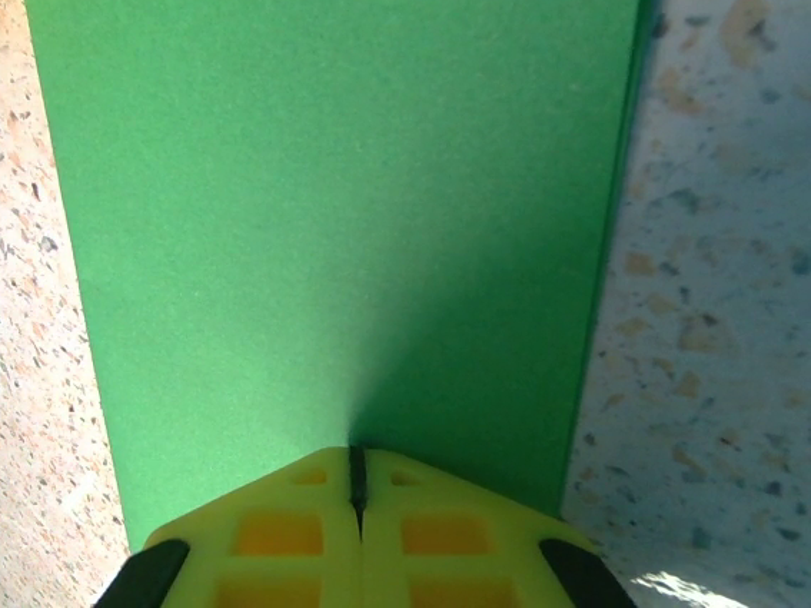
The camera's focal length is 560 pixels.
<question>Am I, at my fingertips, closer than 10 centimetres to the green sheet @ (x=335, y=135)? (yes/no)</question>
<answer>yes</answer>
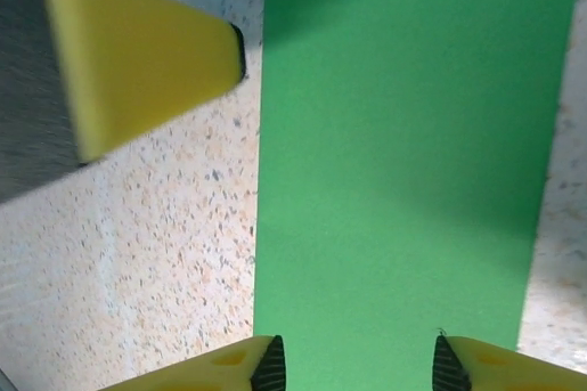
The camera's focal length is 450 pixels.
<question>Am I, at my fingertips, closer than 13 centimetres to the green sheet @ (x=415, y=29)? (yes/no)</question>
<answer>yes</answer>
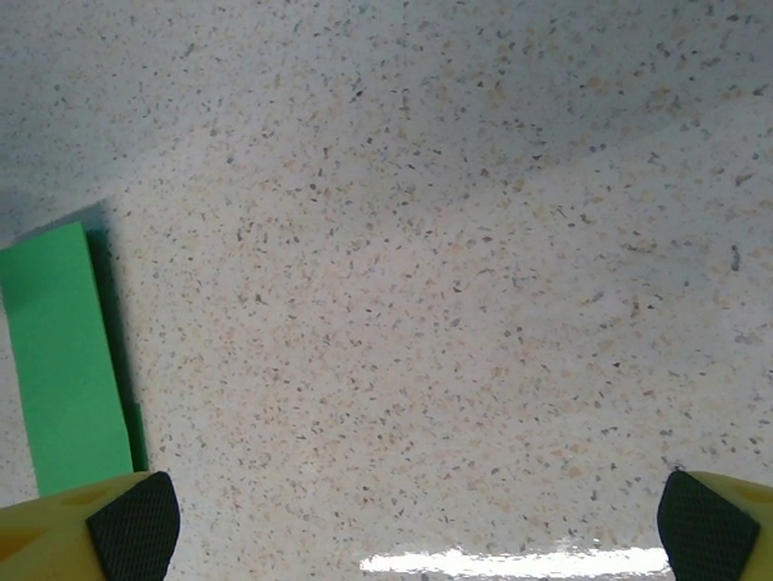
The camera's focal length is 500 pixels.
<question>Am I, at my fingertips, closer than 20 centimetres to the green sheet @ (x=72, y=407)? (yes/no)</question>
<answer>no</answer>
